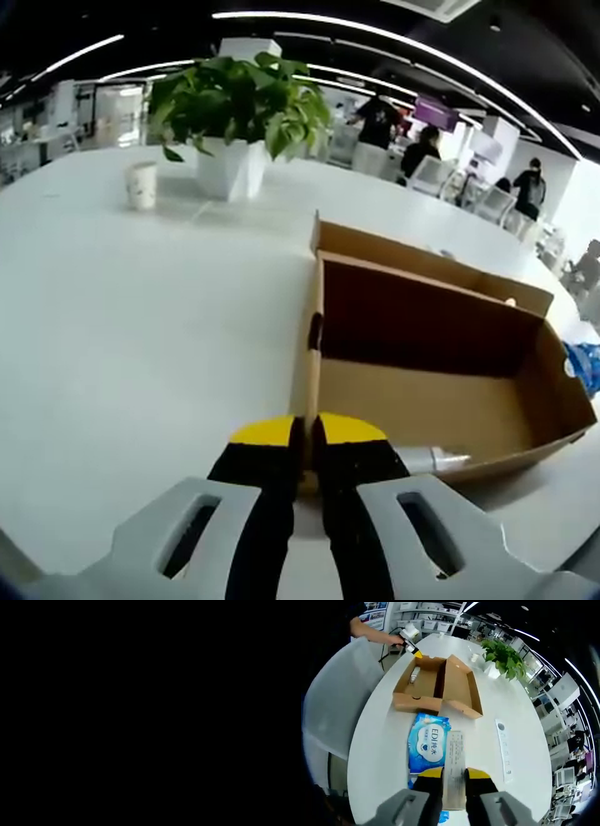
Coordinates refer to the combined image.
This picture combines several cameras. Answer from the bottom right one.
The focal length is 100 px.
From this vantage point, how far off is the surface at 411,749?
A) 15.8 cm
B) 10.8 cm
C) 23.1 cm
D) 7.4 cm
=> C
If I drew a straight line from the surface at 454,650 to the open brown cardboard shoe box @ 436,688, how long would it be?
A) 39.6 cm
B) 147.1 cm
C) 95.0 cm
D) 61.4 cm
=> D
From the surface at 447,693, how far is the surface at 411,749?
A) 11.9 cm
B) 7.2 cm
C) 4.4 cm
D) 19.6 cm
=> D
From this vantage point, how far off is the open brown cardboard shoe box @ 436,688?
A) 176.0 cm
B) 40.7 cm
C) 84.7 cm
=> B
From the surface at 469,746, how far is the surface at 429,690?
A) 6.6 cm
B) 13.5 cm
C) 27.5 cm
=> C
The surface at 469,746 — depth?
A) 15.5 cm
B) 32.5 cm
=> B
what is distance of the surface at 429,690 to the camera
A) 38.9 cm
B) 25.7 cm
=> A
how far away is the surface at 447,693 from the camera in this shot
A) 46.2 cm
B) 30.2 cm
=> B
